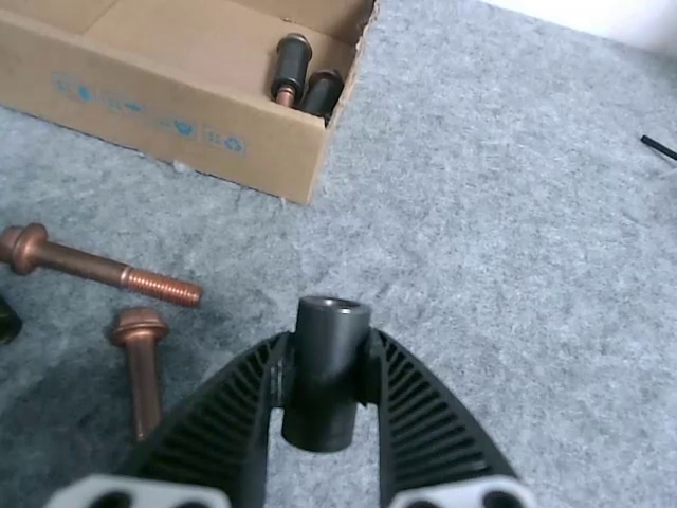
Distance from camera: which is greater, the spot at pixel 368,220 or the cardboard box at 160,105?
the spot at pixel 368,220
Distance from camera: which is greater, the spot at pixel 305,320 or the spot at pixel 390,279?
the spot at pixel 390,279
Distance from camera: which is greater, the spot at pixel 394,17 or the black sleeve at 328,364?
the spot at pixel 394,17
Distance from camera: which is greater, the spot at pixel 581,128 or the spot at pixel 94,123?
the spot at pixel 581,128
